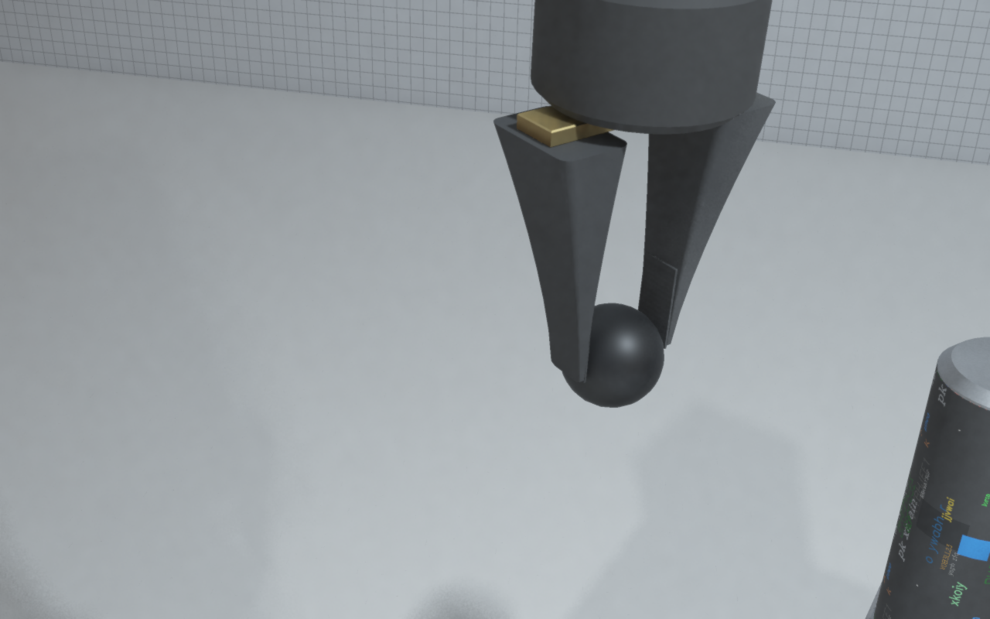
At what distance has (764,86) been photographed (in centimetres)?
354.3

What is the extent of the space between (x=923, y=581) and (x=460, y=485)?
5.264 ft

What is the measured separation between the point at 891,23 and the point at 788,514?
198.5 cm

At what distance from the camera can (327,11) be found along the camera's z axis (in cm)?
378.6

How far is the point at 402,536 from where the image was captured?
1879 mm

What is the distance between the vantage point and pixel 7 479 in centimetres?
198.9

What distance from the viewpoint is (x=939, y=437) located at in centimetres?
40.8

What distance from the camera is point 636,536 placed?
189.3 cm

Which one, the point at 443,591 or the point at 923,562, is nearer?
the point at 923,562

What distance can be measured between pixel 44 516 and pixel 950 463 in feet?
5.872

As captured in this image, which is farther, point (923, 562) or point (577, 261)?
point (923, 562)

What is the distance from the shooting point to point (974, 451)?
0.397 meters

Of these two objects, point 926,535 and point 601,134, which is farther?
point 926,535

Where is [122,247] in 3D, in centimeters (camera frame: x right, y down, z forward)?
(-94.5, -15.8, 282.7)

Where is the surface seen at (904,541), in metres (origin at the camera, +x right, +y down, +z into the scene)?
(0.161, 0.091, 0.437)

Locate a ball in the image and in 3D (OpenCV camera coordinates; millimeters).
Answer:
(620, 357), at (49, 19, 434)

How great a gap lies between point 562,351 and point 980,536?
0.168 m

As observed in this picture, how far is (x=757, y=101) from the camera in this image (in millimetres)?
412
